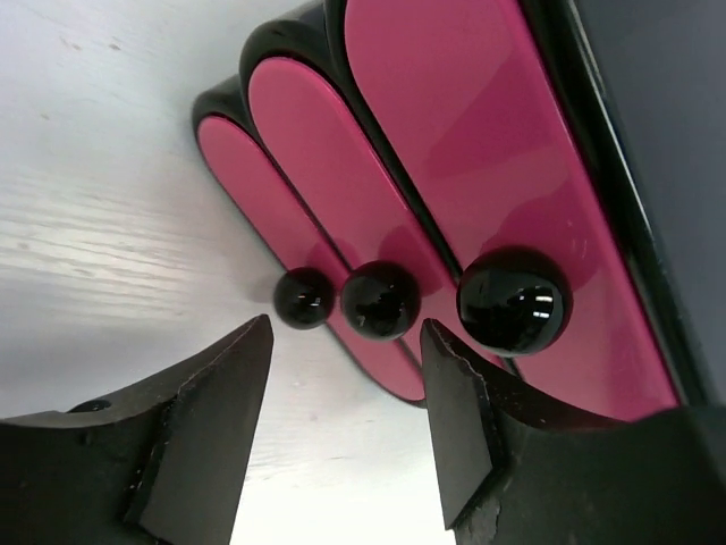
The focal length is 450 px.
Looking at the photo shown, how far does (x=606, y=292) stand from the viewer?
11.7 cm

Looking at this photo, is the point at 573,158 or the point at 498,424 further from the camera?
the point at 573,158

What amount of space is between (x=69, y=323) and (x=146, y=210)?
59 millimetres

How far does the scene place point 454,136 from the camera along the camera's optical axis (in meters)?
0.115

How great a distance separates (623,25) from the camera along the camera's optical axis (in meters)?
0.095

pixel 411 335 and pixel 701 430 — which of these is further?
pixel 411 335

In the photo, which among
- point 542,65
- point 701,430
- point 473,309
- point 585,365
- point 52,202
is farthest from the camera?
point 52,202

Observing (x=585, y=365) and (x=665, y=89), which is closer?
(x=665, y=89)

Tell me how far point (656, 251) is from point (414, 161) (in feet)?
0.218

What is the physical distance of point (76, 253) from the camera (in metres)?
0.189

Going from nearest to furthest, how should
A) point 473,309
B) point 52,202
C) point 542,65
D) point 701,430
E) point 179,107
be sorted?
1. point 701,430
2. point 542,65
3. point 473,309
4. point 52,202
5. point 179,107

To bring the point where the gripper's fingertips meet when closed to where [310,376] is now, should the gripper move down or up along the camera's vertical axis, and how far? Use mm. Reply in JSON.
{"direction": "down", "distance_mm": 39}

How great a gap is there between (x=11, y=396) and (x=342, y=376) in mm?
159

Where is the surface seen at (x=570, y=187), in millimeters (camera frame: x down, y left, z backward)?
(-21, -49, -104)

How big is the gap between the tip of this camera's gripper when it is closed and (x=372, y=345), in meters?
0.092

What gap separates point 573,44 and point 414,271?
91 mm

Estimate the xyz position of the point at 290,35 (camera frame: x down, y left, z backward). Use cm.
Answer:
(-7.2, 2.2, -13.1)

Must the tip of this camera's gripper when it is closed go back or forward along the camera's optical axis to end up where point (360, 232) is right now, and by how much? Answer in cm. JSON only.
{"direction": "forward", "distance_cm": 1.9}

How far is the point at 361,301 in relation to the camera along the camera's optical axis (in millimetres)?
161

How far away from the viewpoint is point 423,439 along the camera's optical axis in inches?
12.19

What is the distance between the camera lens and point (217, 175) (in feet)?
0.705

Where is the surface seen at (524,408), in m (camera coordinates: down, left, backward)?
(0.022, -0.028, -0.076)

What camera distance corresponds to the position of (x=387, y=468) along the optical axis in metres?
0.290

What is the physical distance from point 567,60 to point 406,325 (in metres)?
0.101

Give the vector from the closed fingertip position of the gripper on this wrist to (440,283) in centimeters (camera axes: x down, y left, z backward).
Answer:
(-1.5, -3.4, -0.7)

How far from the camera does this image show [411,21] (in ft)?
0.332
